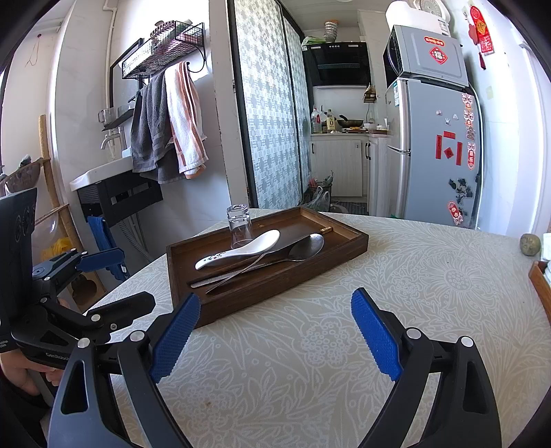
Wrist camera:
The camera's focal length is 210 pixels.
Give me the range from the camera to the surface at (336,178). About 208.6 cm
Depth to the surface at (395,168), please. About 80.6 cm
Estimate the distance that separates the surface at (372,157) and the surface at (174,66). About 130.0 cm
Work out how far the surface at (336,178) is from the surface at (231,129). About 158.4 cm
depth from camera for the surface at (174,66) About 46.7 cm
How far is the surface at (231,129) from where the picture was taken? About 73.6 cm
